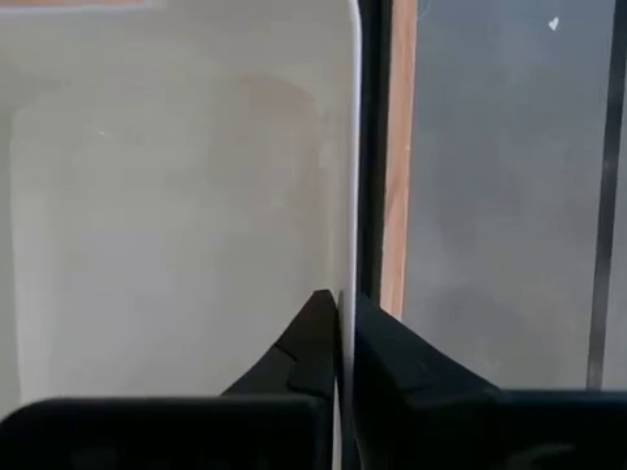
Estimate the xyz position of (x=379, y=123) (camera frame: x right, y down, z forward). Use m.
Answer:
(0.037, -0.064, 0.244)

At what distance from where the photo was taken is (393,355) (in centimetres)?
7.1

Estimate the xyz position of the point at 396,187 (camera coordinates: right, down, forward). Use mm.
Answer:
(48, -28, 252)

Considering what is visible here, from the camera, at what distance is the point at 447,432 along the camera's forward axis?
0.048 metres

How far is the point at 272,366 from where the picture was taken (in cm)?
6.6

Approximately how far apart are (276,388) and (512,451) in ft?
0.104

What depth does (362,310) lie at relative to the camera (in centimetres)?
9.1

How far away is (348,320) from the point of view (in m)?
0.087

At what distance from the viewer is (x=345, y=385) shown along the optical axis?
3.42 inches

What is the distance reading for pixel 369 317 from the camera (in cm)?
8.7

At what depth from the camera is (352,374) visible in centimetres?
8.4

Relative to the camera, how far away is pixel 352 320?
8.6 centimetres

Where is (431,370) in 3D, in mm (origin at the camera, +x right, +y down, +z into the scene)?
(18, 21, 66)
